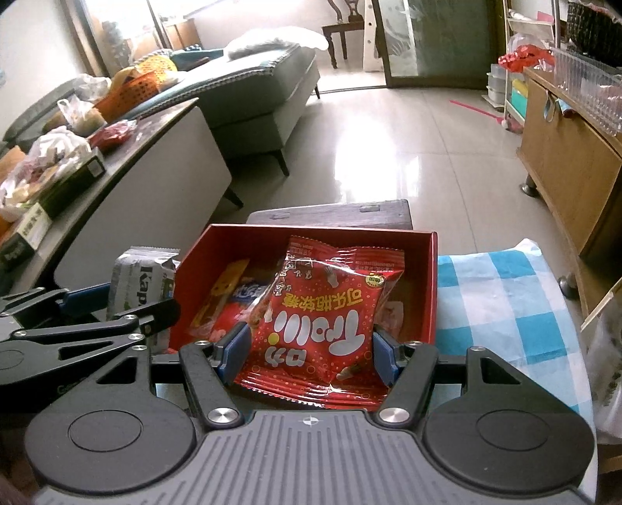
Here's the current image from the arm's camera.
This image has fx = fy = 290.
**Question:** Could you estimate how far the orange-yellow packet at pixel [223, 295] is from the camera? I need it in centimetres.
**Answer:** 34.2 centimetres or so.

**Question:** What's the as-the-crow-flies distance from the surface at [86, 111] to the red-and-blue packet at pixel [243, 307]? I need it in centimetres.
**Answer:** roughly 133.8 centimetres

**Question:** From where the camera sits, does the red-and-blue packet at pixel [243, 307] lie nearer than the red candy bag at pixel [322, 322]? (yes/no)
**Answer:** No.

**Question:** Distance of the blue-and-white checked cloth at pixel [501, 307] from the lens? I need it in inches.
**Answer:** Somewhere near 10.3 inches.

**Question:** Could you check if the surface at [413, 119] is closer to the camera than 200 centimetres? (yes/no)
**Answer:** Yes.

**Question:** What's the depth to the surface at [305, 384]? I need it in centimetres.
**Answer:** Roughly 12.1 centimetres from the viewpoint.

